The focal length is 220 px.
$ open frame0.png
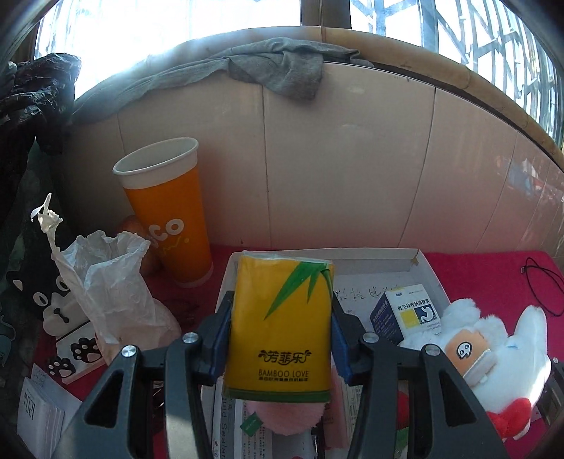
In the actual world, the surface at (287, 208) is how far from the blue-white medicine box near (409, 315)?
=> roughly 18.9 cm
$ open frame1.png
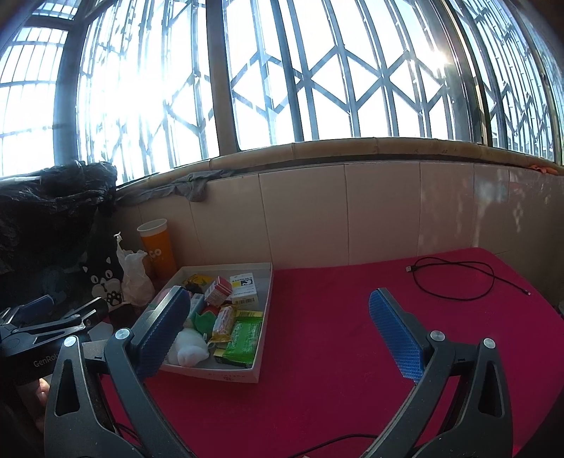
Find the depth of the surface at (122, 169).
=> roughly 72.6 cm
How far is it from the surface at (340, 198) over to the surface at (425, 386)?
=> roughly 47.3 cm
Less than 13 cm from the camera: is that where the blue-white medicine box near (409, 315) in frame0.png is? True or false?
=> false
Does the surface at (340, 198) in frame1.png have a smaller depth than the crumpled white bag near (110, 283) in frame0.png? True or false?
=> false
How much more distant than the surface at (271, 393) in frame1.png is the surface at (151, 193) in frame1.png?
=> roughly 30.3 cm
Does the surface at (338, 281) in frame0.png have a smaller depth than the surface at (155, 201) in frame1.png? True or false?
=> true
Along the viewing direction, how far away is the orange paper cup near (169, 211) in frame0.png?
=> roughly 18.0 cm
